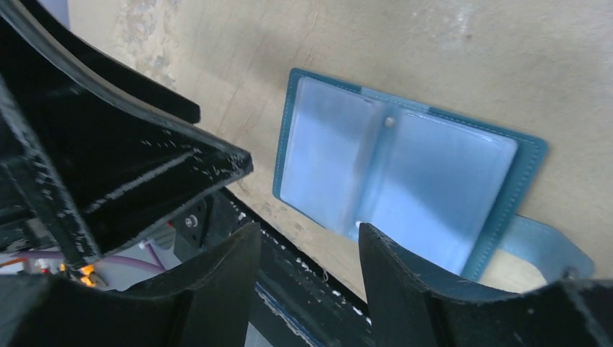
Input: Tell me the distance from the camera to the strap.
1: 6.1 centimeters 2: 25.2 centimeters 3: 15.7 centimeters 4: 9.7 centimeters
Output: 3: 15.7 centimeters
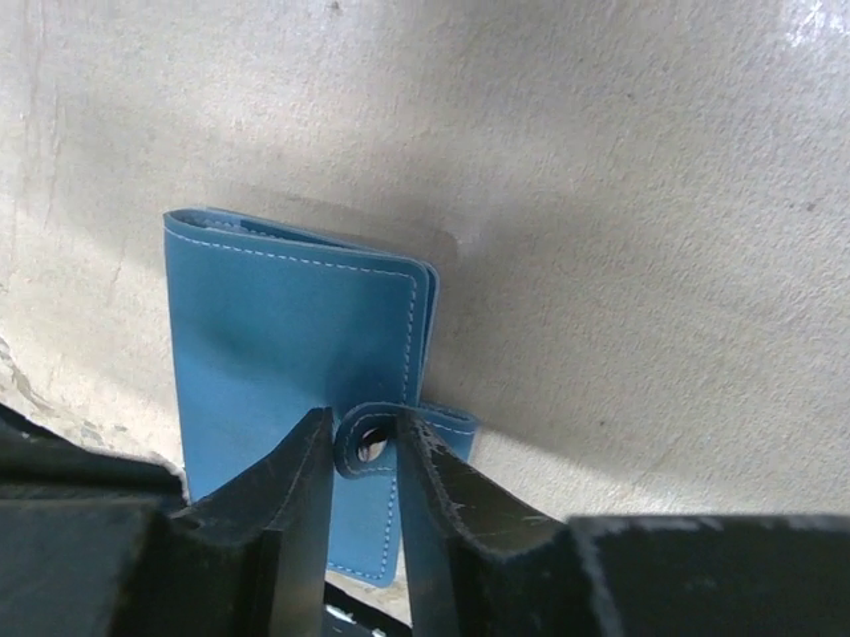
Input: Tell me the distance from the camera to the card holder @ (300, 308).
1: 14.7 centimeters 2: 2.9 centimeters 3: 5.0 centimeters 4: 8.5 centimeters
Output: 1: 14.7 centimeters
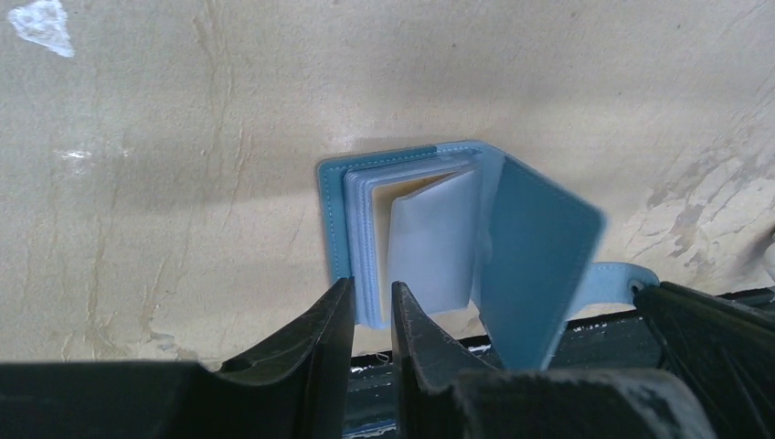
Input: Tell me the distance from the camera to the strap.
1: 18.9 centimeters 2: 11.8 centimeters
Output: 1: 18.9 centimeters
